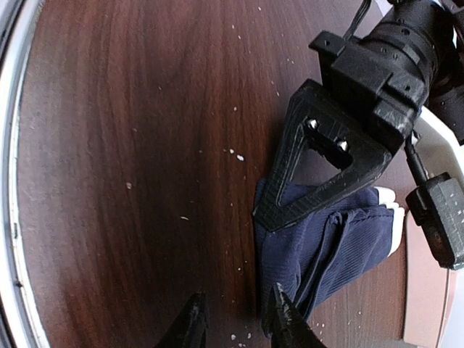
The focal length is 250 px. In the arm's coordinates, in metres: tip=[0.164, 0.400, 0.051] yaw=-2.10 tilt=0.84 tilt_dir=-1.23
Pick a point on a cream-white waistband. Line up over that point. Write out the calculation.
Cream-white waistband: at (397, 229)
Going straight down, the gripper lands at: (197, 284)
Error right in the image: about 0.240 m
Error up in the image: about 0.013 m
Image right, in the arm's axes = (cos(yaw), sin(yaw)) = (cos(-2.10), sin(-2.10)) = (-0.505, -0.863)
Image up, in the arm's axes = (-sin(yaw), cos(yaw)) = (0.863, -0.505)
Move = error right * image right + error up * image up = 0.240 * (-0.505, -0.863) + 0.013 * (0.863, -0.505) = (-0.110, -0.214) m
New position = tip + move = (0.164, 0.400) + (-0.110, -0.214) = (0.054, 0.186) m
Distance to move = sqrt((-0.110)^2 + (-0.214)^2) = 0.241 m
Already lined up (within 0.02 m)? 0.241 >= 0.02, so no
